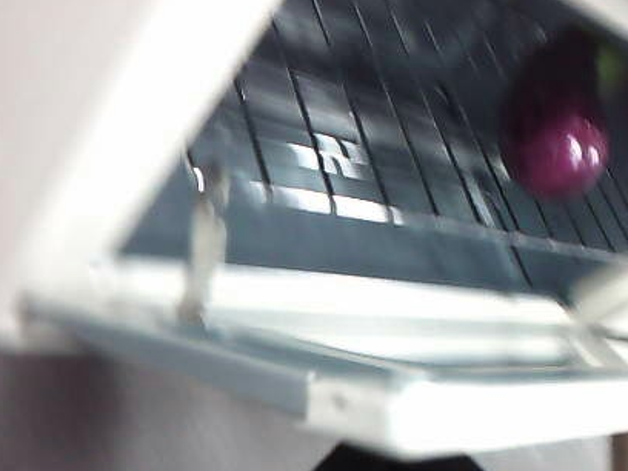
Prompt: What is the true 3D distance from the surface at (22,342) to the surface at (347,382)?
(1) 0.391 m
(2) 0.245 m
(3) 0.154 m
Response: 3

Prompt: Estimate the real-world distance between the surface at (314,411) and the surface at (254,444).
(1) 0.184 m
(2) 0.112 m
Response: 1

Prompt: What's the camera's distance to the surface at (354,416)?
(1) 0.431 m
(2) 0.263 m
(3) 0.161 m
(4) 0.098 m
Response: 4

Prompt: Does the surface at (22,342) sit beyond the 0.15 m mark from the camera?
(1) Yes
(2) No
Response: 1

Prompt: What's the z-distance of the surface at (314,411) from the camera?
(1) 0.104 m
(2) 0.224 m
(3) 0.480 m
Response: 1

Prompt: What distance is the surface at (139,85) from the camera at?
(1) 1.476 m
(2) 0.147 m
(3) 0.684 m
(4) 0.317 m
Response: 2

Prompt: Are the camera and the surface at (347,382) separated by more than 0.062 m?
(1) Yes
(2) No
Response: 1

